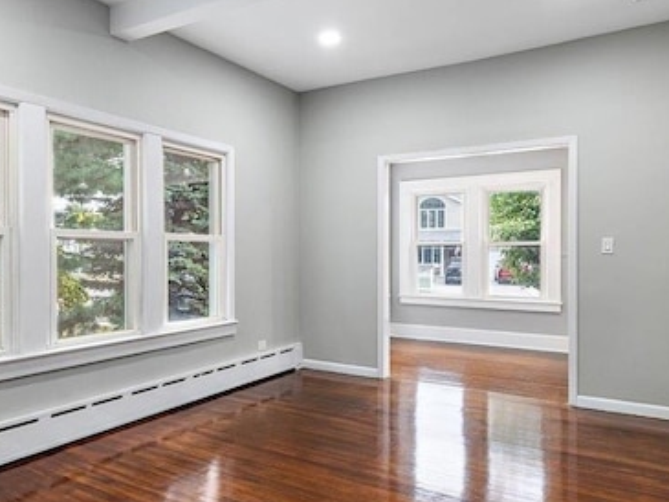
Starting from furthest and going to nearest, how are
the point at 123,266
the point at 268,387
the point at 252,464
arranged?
the point at 268,387 > the point at 123,266 > the point at 252,464

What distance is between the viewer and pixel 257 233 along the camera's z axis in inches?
206

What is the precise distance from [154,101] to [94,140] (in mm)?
607

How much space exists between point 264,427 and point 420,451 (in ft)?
3.60

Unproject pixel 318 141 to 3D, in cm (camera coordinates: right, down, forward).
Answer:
(-20, -114, 577)

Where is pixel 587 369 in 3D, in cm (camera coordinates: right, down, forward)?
(198, 94, 456)

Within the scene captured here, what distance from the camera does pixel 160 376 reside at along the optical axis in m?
4.12

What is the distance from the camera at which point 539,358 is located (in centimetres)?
673

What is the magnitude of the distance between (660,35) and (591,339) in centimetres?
234

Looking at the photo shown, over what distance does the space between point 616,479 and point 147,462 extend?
264cm

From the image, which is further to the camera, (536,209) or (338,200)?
(536,209)

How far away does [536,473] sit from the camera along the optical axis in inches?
126

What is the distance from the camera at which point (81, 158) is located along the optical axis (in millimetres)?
3618

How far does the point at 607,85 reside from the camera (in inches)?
177

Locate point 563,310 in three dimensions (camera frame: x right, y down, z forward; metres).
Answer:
(2.85, 0.75, 7.24)

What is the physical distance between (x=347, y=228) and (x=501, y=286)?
3.14 metres

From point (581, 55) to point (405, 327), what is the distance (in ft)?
15.1

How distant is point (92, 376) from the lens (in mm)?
3574

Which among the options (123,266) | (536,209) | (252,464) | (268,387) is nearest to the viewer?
(252,464)

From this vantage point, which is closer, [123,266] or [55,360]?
[55,360]

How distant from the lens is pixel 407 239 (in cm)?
838

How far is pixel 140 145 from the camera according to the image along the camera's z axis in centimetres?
400
